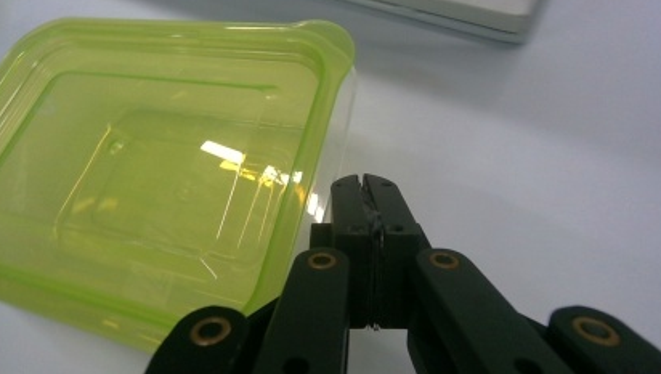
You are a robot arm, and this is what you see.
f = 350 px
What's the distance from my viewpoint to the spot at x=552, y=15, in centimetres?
Somewhere near 16.3 centimetres.

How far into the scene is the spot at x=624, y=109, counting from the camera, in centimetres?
That's 14.0 centimetres.

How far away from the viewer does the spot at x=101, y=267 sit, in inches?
I'd say 6.3 inches.

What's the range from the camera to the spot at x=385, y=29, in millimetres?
The camera is 181 millimetres from the spot at x=385, y=29.

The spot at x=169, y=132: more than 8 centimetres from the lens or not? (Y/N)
Y

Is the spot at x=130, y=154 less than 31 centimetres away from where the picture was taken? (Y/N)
Y

